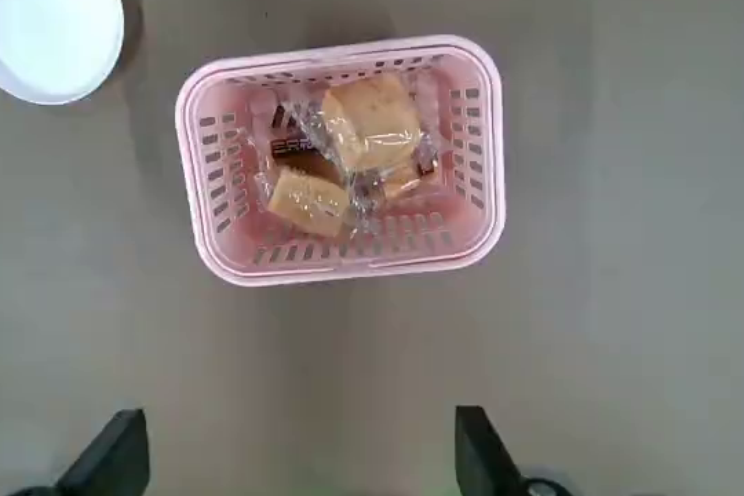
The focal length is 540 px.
Operator: Determine whether the small pink basket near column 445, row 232 is within 700 millimetres of the end-effector fingertips. Return a boolean.
Robot: True
